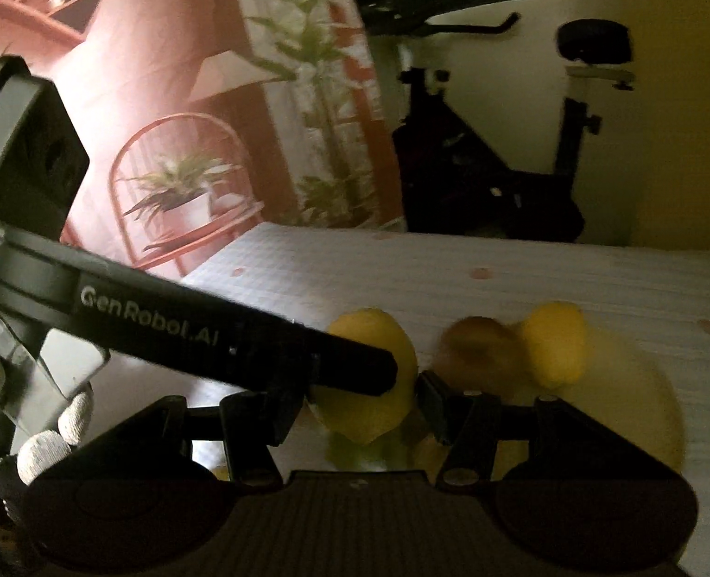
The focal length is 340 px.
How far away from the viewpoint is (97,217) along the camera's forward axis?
727 millimetres

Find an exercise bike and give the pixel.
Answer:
(491, 181)

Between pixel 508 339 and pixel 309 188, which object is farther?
pixel 309 188

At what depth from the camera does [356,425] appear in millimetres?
122

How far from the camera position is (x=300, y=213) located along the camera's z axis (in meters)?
1.080

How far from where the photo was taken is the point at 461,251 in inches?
16.40

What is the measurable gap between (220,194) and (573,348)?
953 millimetres

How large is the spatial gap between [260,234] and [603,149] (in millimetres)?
957

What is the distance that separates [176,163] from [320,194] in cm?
47.2

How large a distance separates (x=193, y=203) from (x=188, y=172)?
90mm

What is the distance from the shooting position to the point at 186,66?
0.714 meters

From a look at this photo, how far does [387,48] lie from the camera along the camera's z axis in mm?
1215

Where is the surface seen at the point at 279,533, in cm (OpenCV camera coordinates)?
(-1.2, 3.8, 4.2)

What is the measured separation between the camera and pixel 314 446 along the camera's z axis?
234mm

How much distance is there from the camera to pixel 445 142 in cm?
104.8

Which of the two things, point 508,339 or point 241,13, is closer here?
point 508,339

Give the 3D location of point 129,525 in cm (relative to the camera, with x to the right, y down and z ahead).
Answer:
(-3.6, 3.8, 3.7)
